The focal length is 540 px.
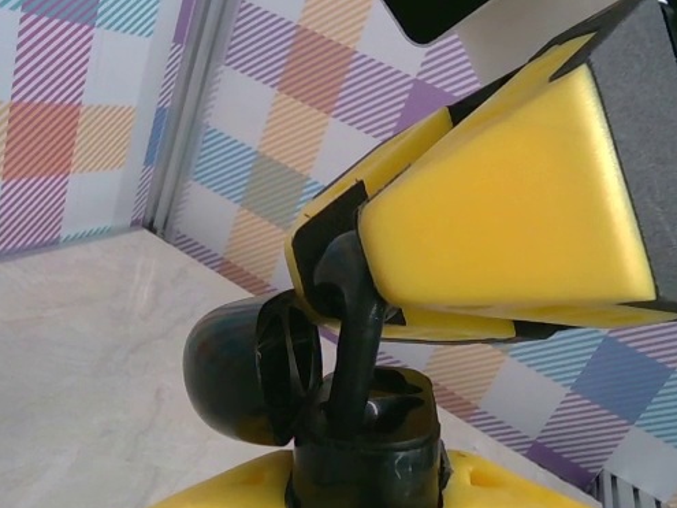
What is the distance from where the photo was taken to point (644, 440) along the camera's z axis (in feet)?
2.10

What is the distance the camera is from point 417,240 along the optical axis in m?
0.07

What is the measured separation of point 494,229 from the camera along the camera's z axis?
73 millimetres

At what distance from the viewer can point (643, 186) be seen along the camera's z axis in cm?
7.6

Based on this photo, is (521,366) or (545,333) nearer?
(545,333)

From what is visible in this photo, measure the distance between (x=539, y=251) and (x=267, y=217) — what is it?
0.74 metres

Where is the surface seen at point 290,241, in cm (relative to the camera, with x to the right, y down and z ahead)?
(-0.8, -0.2, 9.3)

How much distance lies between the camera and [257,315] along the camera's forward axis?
74 mm

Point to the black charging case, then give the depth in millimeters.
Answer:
(369,489), 64 millimeters

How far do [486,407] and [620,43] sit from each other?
0.70 metres

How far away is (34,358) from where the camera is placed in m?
0.49

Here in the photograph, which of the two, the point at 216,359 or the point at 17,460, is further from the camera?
the point at 17,460

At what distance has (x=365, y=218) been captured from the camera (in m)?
0.08

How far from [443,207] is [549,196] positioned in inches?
0.56

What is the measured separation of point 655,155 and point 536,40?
80 mm

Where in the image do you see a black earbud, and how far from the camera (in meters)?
(348, 312), 0.079 meters

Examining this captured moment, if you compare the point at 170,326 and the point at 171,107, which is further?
the point at 171,107

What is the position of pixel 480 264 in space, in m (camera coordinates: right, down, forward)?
(0.020, 0.002, 0.074)

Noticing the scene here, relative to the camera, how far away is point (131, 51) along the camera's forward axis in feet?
2.23
